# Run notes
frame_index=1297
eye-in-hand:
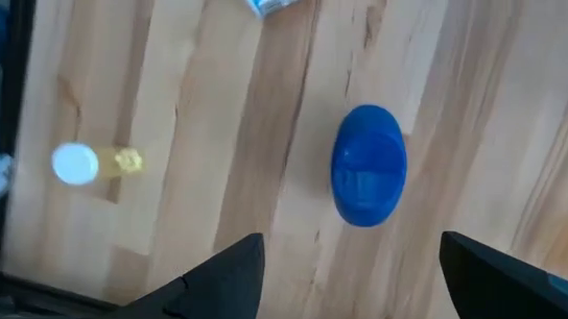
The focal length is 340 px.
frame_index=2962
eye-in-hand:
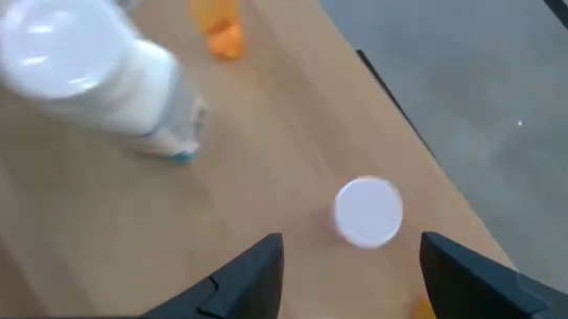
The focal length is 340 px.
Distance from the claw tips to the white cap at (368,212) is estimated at 0.02 m.
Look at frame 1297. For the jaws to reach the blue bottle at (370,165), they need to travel 0.01 m to the right, 0.01 m up and 0.07 m forward.
